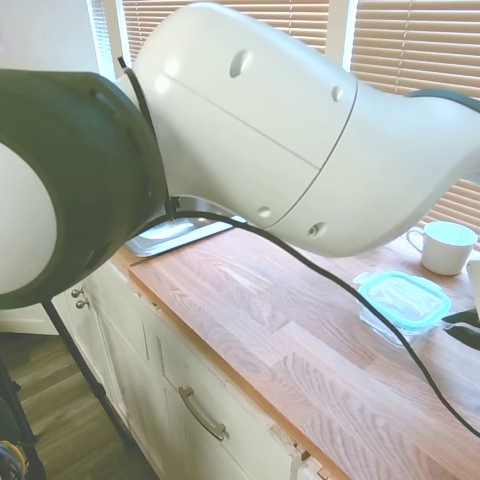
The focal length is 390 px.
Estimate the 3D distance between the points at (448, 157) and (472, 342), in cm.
41.6
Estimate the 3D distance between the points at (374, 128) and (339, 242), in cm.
5.7
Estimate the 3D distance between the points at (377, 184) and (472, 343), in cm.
45.3
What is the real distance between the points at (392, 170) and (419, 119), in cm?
4.1
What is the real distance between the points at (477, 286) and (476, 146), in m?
0.322
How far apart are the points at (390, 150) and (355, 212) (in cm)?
3.4
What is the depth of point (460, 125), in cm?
22.6
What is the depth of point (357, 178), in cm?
18.3
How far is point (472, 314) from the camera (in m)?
0.521
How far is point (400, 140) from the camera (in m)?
0.192
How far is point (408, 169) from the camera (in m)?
0.193
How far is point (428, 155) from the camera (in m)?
0.202
